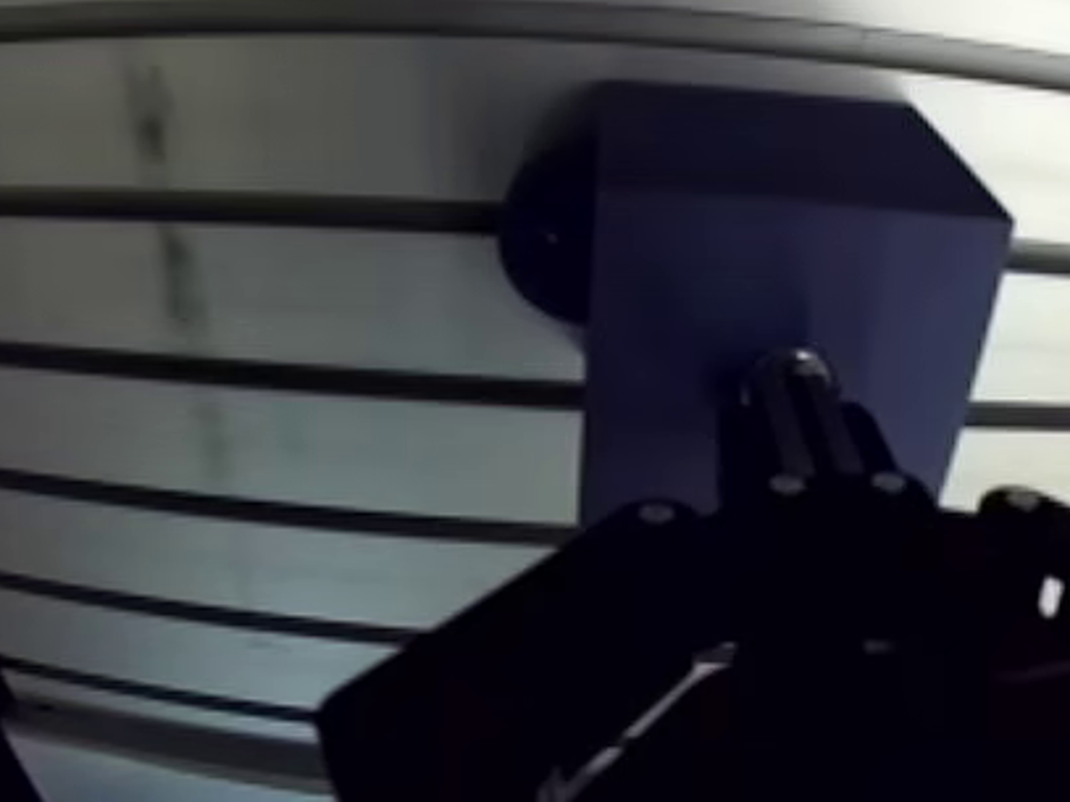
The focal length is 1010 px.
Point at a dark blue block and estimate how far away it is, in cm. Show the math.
Position in the image: (800, 227)
Edges: (589, 302), (989, 314)
Apparent span = sqrt((989 - 589)^2 + (314 - 302)^2) = 400 px
True span ≈ 7.3 cm
Distance from the camera = focal length * true span / apparent span = 1010 * 7.3 / 400 = 18.4 cm
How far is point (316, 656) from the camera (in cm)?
32.3
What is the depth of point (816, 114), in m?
0.21
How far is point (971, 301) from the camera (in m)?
0.18
